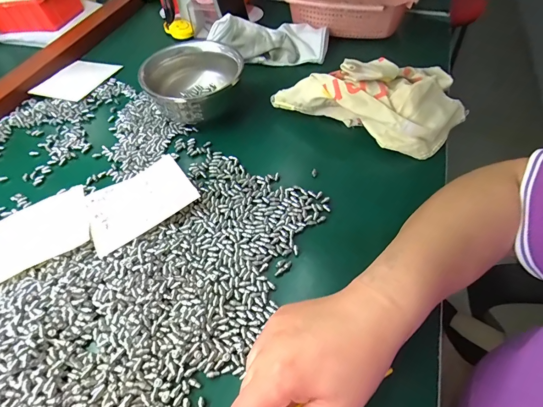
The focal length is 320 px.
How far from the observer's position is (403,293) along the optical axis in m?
0.21

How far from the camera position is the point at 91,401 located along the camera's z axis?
0.23 m

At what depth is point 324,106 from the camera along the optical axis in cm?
40.3

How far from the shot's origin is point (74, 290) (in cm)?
28.4

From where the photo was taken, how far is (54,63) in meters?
0.52

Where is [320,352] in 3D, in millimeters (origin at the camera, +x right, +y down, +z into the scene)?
(29, 89, 193)

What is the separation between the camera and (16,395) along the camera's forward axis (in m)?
0.24

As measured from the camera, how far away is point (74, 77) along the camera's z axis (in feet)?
1.68

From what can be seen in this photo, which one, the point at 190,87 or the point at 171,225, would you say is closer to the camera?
the point at 171,225

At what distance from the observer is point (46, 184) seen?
38.1 cm

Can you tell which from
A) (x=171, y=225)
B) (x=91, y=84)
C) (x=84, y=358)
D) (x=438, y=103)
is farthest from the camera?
(x=91, y=84)

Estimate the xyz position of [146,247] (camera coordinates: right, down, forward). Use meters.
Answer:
(-0.119, 0.042, 0.309)

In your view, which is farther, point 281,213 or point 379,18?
point 379,18

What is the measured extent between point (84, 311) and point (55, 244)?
0.09 m

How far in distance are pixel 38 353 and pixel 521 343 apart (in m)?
0.38

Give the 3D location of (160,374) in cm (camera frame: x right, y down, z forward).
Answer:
(-8.5, 13.1, 24.8)

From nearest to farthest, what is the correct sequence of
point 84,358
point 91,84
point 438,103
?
point 84,358 → point 438,103 → point 91,84

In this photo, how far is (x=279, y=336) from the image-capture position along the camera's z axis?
0.21 meters

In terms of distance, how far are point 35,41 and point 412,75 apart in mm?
621

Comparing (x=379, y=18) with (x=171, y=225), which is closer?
(x=171, y=225)

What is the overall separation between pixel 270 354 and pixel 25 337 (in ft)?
0.69

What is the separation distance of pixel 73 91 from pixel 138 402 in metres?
0.44

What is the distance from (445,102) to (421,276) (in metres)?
0.25
